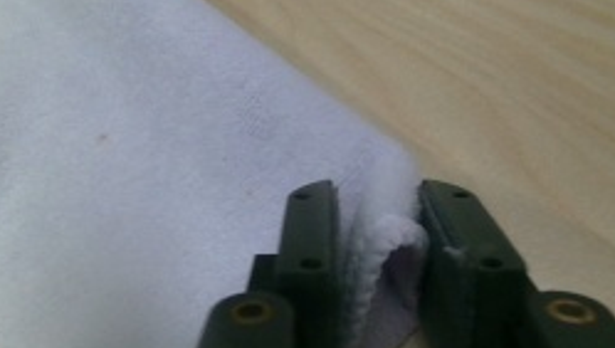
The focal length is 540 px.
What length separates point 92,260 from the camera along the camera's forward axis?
0.469 feet

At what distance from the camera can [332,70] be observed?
0.17 meters

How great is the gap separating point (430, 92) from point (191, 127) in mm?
71

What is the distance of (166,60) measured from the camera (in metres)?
0.17

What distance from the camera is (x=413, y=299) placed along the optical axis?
96mm

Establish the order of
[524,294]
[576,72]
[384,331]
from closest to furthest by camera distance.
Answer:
[524,294]
[384,331]
[576,72]

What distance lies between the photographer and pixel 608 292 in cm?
11.4

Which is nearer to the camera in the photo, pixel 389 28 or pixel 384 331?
pixel 384 331

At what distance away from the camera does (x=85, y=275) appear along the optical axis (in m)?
0.14

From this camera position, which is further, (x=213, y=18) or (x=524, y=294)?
(x=213, y=18)

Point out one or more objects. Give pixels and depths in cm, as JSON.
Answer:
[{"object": "cloth", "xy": [389, 243], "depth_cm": 9.1}]

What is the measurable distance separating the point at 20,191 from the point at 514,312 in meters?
0.15

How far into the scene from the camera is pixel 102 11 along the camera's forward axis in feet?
0.62

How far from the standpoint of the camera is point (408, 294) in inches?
3.84

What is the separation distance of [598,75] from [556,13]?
2.4 centimetres

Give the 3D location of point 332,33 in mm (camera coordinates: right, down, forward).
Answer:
(8, -44, 170)

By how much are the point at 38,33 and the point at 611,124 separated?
0.610 ft

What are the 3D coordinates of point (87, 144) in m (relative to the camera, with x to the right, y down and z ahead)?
(-0.067, -0.009, 0.168)
